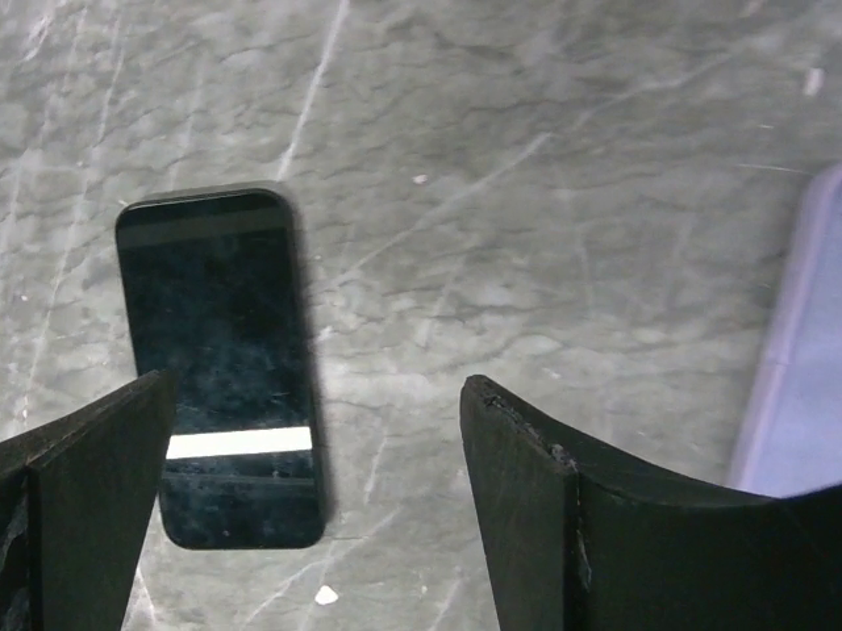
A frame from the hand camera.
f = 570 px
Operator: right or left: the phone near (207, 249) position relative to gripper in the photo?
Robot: Left.
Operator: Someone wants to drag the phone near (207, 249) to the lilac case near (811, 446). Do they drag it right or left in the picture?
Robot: Right.
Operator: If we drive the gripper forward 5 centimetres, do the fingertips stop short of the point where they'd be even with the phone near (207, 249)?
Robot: Yes.
